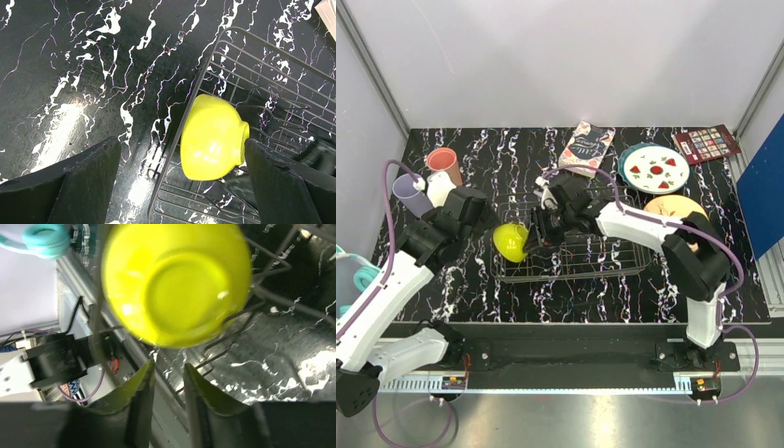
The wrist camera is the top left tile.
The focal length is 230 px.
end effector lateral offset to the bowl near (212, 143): right: 2.9 centimeters
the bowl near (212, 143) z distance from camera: 24.4 centimeters
